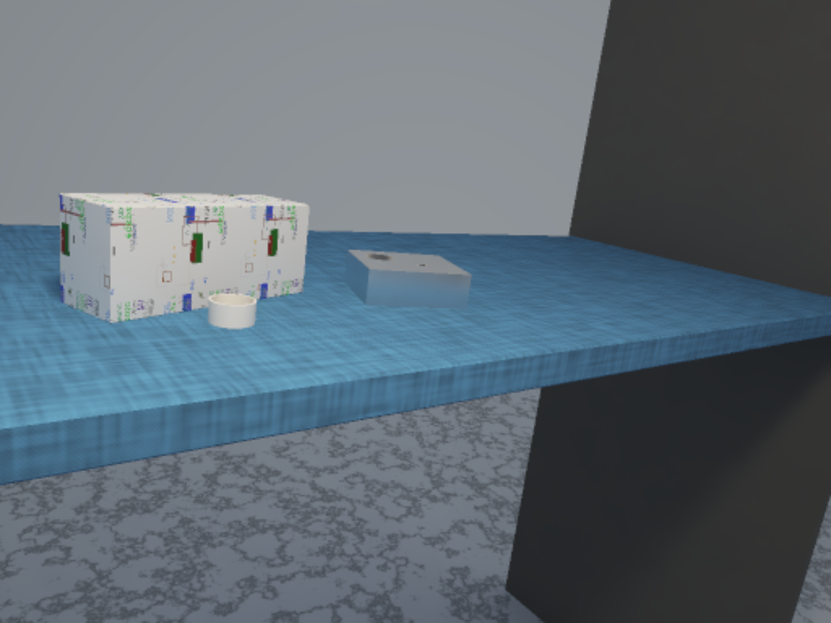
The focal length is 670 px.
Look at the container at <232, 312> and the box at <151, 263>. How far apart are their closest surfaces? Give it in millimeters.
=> 20
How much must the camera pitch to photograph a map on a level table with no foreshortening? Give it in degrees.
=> 76
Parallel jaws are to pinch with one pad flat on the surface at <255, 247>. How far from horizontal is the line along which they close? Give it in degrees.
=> 0
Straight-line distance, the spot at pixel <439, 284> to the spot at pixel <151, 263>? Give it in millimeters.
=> 237
